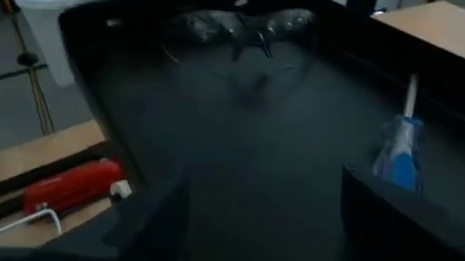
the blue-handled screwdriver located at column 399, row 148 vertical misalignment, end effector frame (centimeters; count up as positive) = -2.2
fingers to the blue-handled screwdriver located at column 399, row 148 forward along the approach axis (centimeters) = 6.7
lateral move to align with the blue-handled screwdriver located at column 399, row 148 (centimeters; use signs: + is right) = 8.0
